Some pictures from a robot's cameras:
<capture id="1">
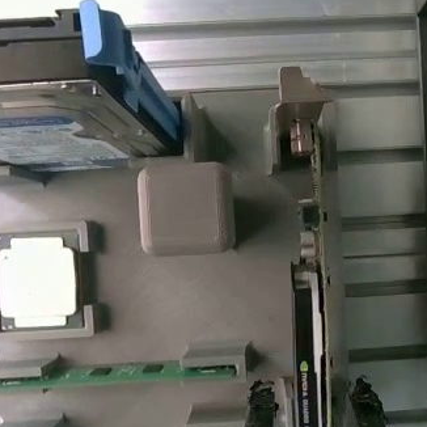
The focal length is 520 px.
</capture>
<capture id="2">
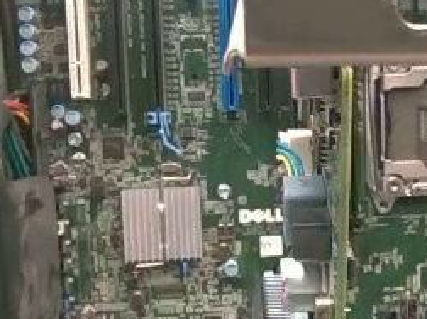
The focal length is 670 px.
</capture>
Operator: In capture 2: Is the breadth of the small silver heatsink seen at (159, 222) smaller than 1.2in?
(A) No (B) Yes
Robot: A
